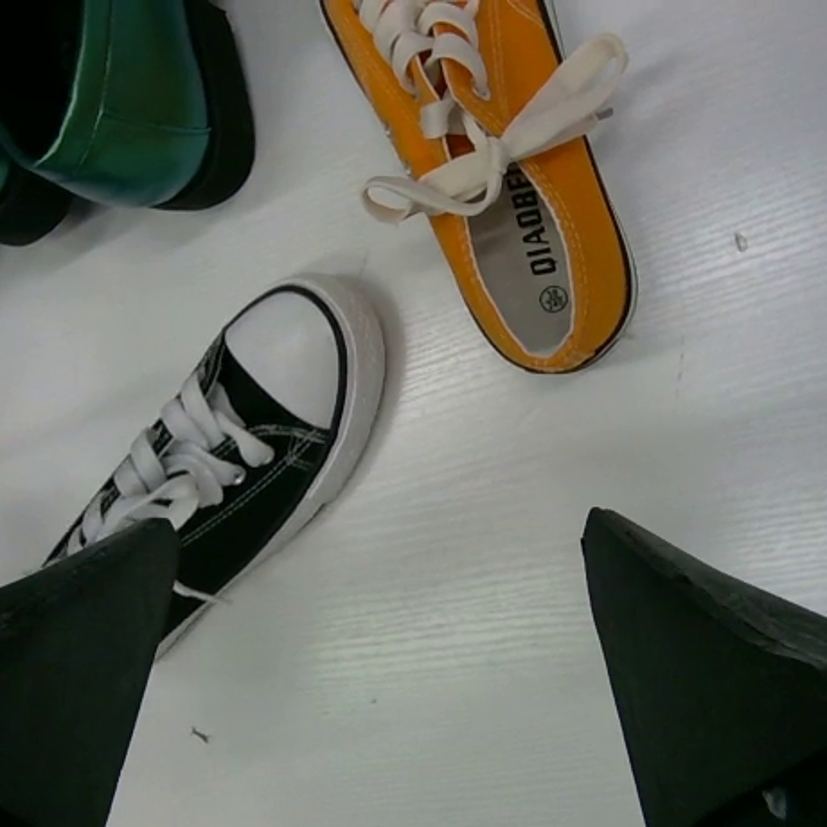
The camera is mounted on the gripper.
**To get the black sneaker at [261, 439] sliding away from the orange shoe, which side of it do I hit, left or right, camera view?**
Right

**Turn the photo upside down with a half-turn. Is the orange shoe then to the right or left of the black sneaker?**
Left

